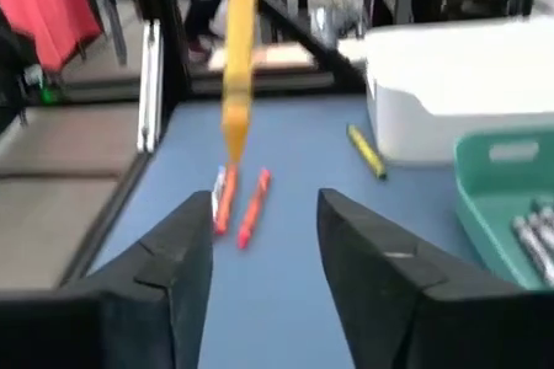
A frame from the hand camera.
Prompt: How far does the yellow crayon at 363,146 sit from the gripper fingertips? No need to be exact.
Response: 297 millimetres

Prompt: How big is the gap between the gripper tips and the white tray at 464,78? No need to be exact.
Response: 417 millimetres

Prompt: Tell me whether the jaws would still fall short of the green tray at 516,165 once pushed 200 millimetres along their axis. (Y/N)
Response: N

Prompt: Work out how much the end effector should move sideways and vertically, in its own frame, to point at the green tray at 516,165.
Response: Right: 203 millimetres and down: 60 millimetres

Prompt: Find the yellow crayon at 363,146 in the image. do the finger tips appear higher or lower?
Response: Lower

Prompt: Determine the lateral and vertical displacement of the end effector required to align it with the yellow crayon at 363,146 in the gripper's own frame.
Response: Right: 120 millimetres and down: 79 millimetres

